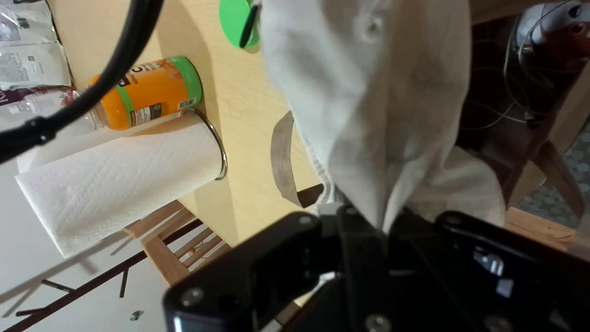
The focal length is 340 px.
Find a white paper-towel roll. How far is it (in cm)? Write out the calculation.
Pixel: (125, 172)
Endpoints: (106, 142), (146, 216)
Size in pixels = sqrt((146 - 106)^2 + (216 - 142)^2) = 84 px
Physical size: about 13.3 cm
Distance from the camera = focal length * physical size / size in pixels = 340 * 13.3 / 84 = 53.8 cm
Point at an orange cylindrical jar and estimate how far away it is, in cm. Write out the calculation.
Pixel: (159, 94)
Endpoints: (102, 107), (198, 75)
Size in pixels = sqrt((198 - 102)^2 + (107 - 75)^2) = 101 px
Physical size: about 15.6 cm
Distance from the camera = focal length * physical size / size in pixels = 340 * 15.6 / 101 = 52.5 cm
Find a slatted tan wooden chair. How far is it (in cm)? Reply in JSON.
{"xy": [164, 259], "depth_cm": 98.4}
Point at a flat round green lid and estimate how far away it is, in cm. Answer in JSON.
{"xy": [233, 20], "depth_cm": 42.4}
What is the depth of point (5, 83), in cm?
106.5
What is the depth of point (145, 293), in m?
1.587
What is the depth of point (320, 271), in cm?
12.5
